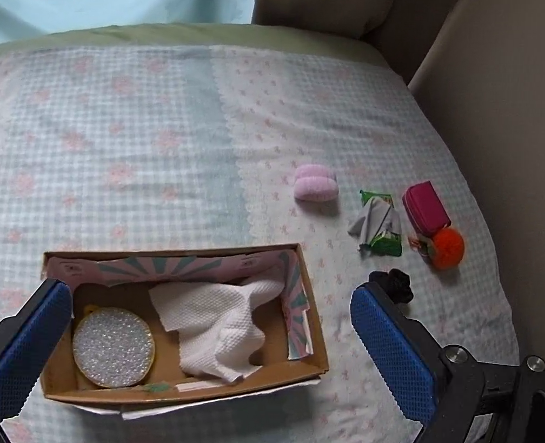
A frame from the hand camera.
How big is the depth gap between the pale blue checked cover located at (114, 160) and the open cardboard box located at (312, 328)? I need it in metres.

0.115 m.

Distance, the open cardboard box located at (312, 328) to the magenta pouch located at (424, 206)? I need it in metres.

0.350 m.

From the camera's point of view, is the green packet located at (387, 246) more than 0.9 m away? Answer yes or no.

No.

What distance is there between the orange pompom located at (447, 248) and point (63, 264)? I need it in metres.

0.598 m.

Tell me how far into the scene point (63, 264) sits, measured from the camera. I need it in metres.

0.343 m.

